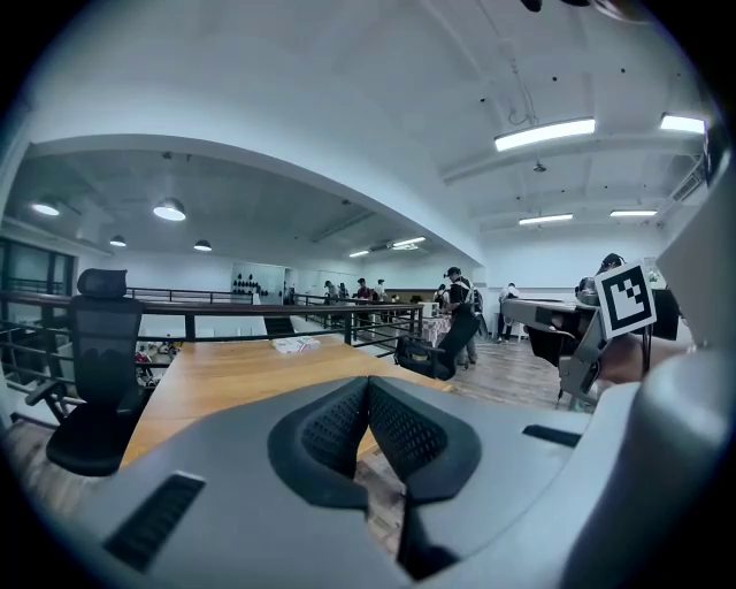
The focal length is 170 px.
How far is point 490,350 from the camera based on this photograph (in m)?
3.738

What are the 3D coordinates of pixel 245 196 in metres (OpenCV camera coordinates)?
(-3.461, -2.723, 3.922)

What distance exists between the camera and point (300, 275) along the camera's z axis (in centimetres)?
674.8

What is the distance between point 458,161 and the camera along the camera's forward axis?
2.723 metres

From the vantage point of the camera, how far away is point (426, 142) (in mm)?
2397

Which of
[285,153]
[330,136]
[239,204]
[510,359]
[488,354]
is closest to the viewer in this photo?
[285,153]

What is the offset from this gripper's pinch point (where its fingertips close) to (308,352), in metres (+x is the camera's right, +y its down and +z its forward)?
(-0.375, 0.313, 0.893)

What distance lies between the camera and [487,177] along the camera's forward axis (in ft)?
9.562

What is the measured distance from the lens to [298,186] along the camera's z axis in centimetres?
385.8

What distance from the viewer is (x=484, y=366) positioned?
2.824m

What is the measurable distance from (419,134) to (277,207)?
4.443 meters

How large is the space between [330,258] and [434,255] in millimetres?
3995

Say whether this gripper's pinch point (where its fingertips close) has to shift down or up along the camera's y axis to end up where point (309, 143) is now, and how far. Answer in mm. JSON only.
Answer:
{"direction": "up", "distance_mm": 1512}

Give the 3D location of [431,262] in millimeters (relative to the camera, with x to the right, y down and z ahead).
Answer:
(2303, -1099, 6106)

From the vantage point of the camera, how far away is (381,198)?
6.561 ft

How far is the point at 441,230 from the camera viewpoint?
3.029 metres

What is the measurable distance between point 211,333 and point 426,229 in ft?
23.587

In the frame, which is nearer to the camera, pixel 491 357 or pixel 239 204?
pixel 491 357

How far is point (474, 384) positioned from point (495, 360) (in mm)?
1373

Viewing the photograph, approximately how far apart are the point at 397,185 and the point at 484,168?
6.633ft

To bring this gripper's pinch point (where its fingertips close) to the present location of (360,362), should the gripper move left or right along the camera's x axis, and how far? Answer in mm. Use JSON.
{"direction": "left", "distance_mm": 54}

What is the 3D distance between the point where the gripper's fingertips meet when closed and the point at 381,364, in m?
0.890

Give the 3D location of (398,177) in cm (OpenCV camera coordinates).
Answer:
(42.8, -166.4, 222.7)

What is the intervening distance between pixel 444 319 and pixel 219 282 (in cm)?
725.5

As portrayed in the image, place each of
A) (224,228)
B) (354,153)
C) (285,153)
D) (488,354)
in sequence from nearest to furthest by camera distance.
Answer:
(285,153)
(354,153)
(488,354)
(224,228)

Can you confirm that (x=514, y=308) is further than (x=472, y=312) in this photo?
No

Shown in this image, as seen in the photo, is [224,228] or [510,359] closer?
[510,359]
